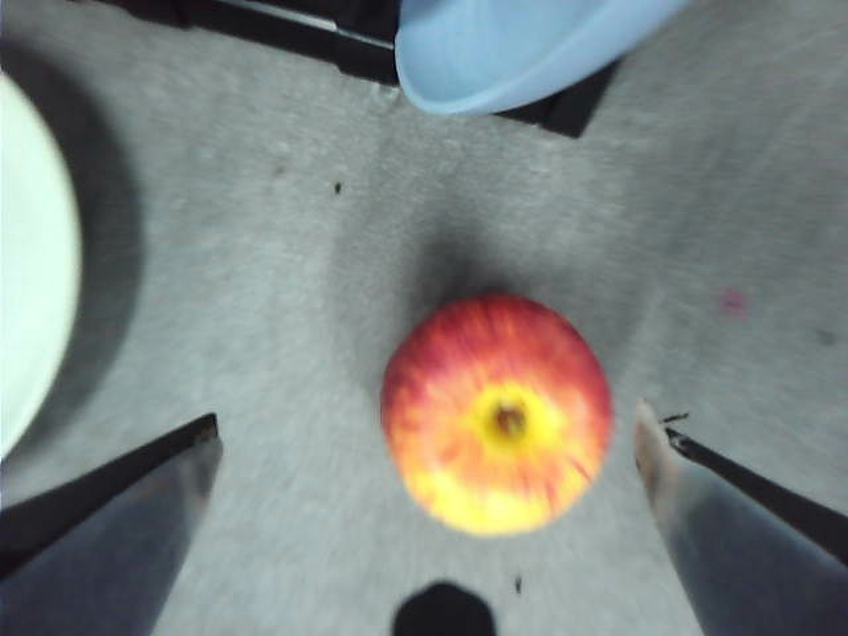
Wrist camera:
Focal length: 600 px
<question>Where along the depth axis is the cream-white plate at x=43, y=259, counting from the camera, in cm? Answer in JSON.</question>
<answer>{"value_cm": 22.6}</answer>
<question>Which way is the cream-white plate at x=43, y=259, left or right of the gripper jaws? Answer in JSON.</question>
<answer>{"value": "left"}</answer>
<question>How far forward is the apple at x=496, y=410, measured from the fingertips along where the gripper points, in cm? Answer in JSON.</question>
<answer>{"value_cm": 3.3}</answer>
<question>For the apple at x=496, y=410, what's the left/right correction for the gripper, in cm? Answer in JSON. Use signs: + is right.</question>
<answer>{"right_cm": 1.8}</answer>
<question>Along the hand's up/down axis, how far is the cream-white plate at x=43, y=259 from the gripper's pointing line, in cm? Answer in JSON. Use signs: + is up.</question>
<answer>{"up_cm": 1.1}</answer>
